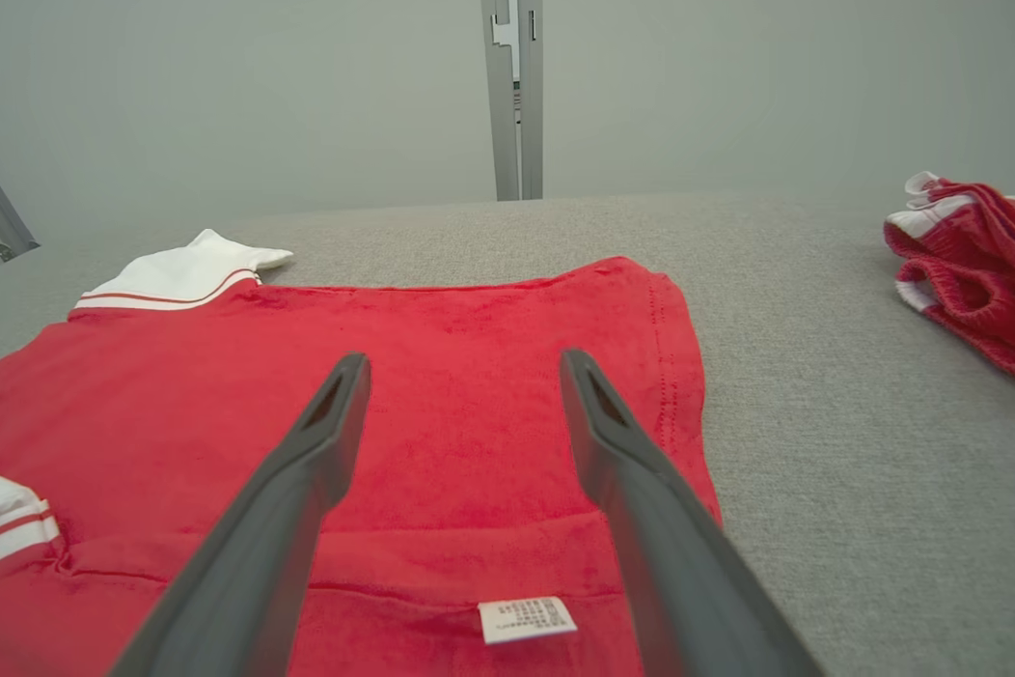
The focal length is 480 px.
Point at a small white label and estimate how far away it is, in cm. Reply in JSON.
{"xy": [531, 617], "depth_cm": 14.0}
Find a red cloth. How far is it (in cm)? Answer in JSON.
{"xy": [976, 240], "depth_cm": 23.9}
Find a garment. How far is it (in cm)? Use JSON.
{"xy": [127, 417], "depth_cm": 26.6}
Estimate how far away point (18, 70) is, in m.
0.766
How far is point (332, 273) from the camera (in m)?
0.369
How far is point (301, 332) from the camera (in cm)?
30.6
